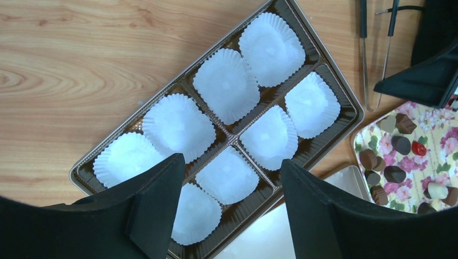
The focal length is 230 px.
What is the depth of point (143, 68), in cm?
29.4
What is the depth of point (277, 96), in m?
0.297
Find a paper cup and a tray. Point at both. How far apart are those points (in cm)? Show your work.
Paper cup: pixel (272, 50), depth: about 31.9 cm
Tray: pixel (241, 213), depth: about 32.4 cm
Offset in the image plane: about 22.9 cm
Depth offset = 32.4 - 31.9 = 0.5 cm
Distance = sqrt(offset in the image plane^2 + depth offset^2) = sqrt(22.9^2 + 0.5^2) = 22.9 cm
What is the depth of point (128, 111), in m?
0.299
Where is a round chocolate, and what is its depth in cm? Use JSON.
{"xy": [401, 144], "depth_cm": 38.7}
